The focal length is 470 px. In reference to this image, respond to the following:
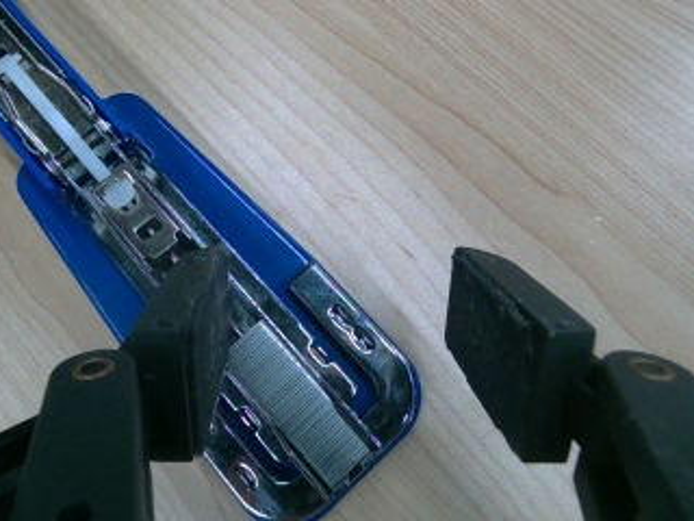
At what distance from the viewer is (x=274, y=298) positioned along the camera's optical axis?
0.130m

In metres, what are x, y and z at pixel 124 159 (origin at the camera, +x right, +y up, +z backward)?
(-0.060, 0.027, -0.121)

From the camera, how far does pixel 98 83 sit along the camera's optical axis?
0.505 feet

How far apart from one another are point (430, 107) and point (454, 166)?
22mm

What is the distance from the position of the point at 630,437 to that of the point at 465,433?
0.076 m

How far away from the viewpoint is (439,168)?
0.152 meters

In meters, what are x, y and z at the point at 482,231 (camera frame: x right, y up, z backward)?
(0.041, 0.009, -0.147)

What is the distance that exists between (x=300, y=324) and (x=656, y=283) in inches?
4.11

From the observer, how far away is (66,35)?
0.158 metres

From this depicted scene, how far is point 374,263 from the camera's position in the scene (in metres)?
0.143

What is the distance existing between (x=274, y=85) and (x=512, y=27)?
3.31 inches

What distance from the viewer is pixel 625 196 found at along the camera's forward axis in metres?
0.152

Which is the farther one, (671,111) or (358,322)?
(671,111)

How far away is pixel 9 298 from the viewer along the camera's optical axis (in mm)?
134

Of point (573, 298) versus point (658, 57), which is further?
point (658, 57)

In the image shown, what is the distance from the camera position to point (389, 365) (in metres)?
0.130
